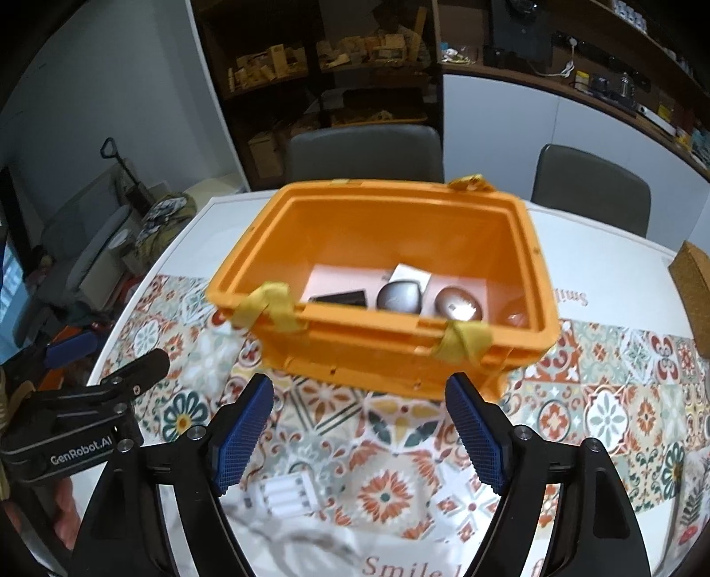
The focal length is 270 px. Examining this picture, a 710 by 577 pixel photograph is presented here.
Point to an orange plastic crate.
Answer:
(391, 351)

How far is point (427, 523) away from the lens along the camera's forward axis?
0.201 m

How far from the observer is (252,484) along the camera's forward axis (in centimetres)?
22.9

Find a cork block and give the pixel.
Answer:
[692, 284]

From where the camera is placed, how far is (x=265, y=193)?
61.1cm

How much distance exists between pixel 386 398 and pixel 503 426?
0.727 feet

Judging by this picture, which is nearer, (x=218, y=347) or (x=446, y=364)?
(x=446, y=364)

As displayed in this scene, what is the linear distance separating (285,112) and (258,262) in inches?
49.19

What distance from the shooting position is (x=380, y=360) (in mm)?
251

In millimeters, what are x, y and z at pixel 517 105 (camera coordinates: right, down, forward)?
(492, -620, 570)

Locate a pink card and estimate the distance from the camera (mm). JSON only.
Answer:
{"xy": [331, 280], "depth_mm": 390}

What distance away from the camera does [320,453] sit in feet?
0.855

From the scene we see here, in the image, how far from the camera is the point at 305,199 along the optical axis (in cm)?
31.6

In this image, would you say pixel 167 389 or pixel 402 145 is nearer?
pixel 167 389

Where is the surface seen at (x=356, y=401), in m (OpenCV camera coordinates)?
(-0.003, 0.107, 0.293)

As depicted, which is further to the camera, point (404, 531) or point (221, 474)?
point (404, 531)

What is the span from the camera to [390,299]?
31.3 centimetres

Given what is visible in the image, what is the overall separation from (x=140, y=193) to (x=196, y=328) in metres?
1.663

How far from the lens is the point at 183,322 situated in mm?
397

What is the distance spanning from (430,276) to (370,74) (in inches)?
52.18
